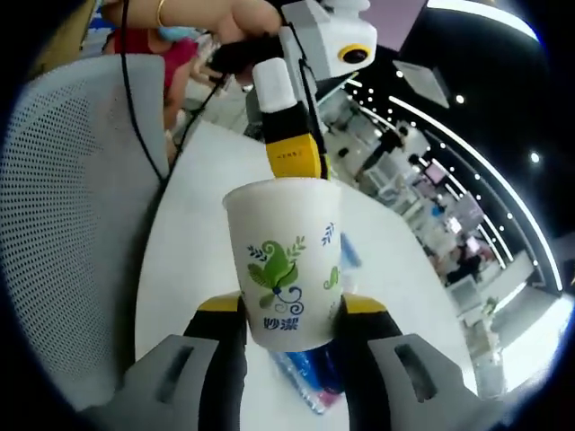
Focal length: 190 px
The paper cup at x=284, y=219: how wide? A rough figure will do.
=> About 5 centimetres.
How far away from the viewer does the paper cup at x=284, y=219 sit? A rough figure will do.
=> About 8 centimetres.
